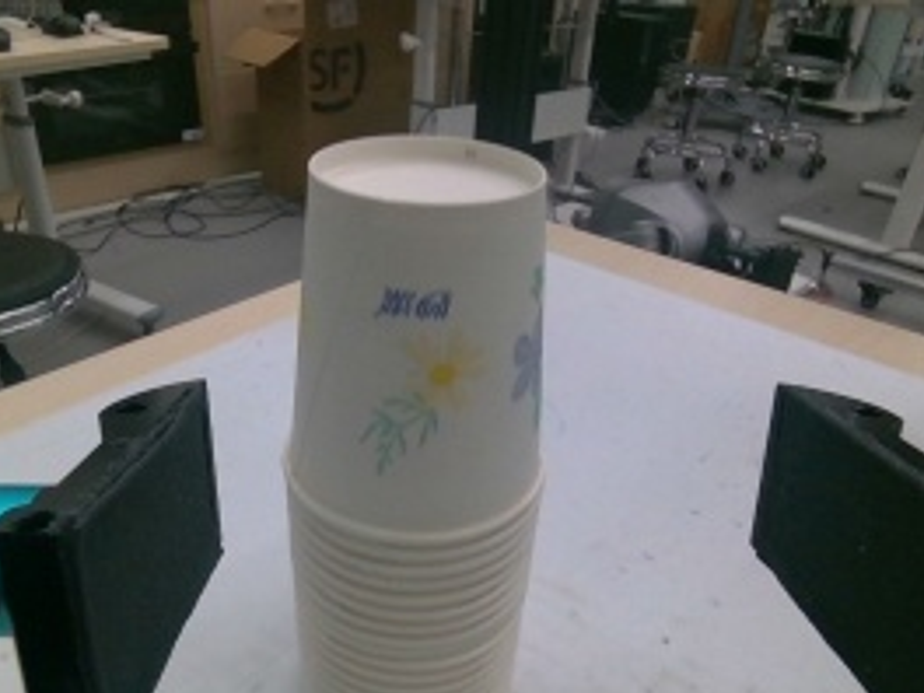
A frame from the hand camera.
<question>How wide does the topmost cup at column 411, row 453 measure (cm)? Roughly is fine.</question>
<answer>5 centimetres.</answer>
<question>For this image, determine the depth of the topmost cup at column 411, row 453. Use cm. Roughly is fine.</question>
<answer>17 centimetres.</answer>
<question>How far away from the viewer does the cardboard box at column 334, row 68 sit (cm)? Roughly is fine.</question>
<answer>242 centimetres.</answer>
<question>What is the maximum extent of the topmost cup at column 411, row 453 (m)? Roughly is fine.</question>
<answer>0.09 metres.</answer>
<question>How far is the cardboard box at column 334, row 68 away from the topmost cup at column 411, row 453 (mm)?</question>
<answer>2525 millimetres.</answer>
